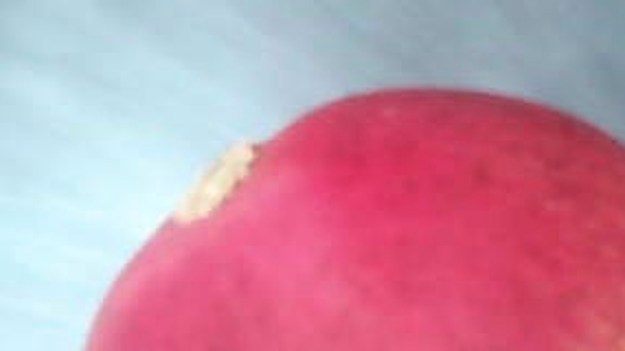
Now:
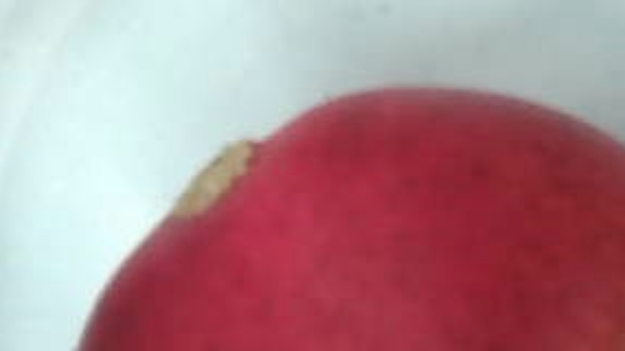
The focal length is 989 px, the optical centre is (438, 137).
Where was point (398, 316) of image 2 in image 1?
moved
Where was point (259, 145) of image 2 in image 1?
moved
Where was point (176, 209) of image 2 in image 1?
moved
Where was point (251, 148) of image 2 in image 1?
moved
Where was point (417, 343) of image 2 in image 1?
moved
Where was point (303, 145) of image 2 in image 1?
moved
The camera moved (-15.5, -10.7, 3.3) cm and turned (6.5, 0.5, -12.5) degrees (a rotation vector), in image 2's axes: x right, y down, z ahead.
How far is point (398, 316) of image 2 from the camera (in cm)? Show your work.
Same point in image 1: it moved, so can't triangulate
Depth by eye: about 7.6 cm
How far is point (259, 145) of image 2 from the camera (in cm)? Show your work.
Same point in image 1: it moved, so can't triangulate
Depth by eye: about 9.5 cm
